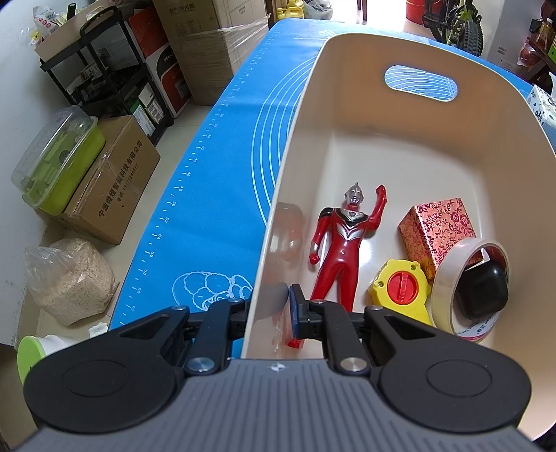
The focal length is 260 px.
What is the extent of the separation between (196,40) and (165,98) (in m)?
0.295

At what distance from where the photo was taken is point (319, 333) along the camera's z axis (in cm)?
9.1

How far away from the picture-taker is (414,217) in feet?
0.621

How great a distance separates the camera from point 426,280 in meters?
0.175

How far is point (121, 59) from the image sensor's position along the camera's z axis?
27.62 inches

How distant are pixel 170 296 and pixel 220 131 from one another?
0.651 ft

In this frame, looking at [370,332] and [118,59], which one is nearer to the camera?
[370,332]

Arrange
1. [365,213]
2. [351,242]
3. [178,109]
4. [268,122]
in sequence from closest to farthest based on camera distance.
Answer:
[351,242] < [365,213] < [268,122] < [178,109]

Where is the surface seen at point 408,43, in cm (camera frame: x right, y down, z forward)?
(12.1, -17.2, 17.4)

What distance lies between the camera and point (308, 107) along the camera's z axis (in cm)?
14.6

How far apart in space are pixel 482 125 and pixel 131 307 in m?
0.409

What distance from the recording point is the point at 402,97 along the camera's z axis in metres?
0.225

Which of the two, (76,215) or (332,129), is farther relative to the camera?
(76,215)

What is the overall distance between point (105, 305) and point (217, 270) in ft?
2.290

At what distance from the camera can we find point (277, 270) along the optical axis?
114 mm

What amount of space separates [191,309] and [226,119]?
231mm

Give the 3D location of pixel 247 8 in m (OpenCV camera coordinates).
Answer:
(-0.116, -0.830, 0.714)

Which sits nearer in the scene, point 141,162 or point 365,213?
point 365,213

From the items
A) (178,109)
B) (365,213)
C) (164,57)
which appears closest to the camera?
(365,213)

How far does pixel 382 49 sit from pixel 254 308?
0.801 ft

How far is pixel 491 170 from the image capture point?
201 mm

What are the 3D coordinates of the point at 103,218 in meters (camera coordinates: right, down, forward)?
(-0.554, -0.027, 0.680)

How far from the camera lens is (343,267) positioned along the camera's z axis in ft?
0.625
